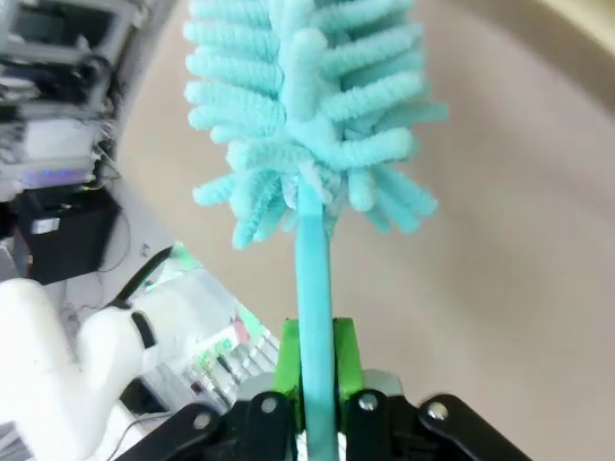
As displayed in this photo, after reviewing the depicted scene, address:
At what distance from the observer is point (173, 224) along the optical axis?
0.53 m

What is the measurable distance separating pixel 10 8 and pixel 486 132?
1.76 m

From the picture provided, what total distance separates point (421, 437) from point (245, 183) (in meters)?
0.09

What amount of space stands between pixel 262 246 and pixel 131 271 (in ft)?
5.77

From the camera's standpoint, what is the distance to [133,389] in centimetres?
86.7

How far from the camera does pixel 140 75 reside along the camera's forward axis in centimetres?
176.2

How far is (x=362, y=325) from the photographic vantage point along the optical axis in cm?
41.8

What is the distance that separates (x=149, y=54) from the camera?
171.6cm

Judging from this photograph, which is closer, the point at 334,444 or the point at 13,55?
the point at 334,444

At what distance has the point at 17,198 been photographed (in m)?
1.67

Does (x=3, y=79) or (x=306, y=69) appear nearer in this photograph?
(x=306, y=69)

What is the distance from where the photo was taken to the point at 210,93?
118 mm

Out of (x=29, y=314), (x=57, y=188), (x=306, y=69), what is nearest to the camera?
(x=306, y=69)

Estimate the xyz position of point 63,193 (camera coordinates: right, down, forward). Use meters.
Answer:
(-1.221, -0.195, 1.804)

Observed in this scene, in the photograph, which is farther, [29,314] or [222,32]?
[29,314]

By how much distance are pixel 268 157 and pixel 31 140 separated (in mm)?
2080

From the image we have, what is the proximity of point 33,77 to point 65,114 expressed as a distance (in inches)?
10.48

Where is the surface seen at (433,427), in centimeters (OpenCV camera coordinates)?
(3.0, 4.7, 8.7)

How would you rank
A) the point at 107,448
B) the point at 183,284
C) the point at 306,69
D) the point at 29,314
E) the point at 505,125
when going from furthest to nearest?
the point at 107,448
the point at 183,284
the point at 29,314
the point at 505,125
the point at 306,69

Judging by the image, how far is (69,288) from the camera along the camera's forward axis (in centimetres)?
243.4

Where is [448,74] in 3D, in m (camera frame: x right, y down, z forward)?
(0.126, -0.142, 0.337)

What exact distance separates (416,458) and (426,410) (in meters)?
0.01

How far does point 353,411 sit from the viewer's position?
3.72 inches
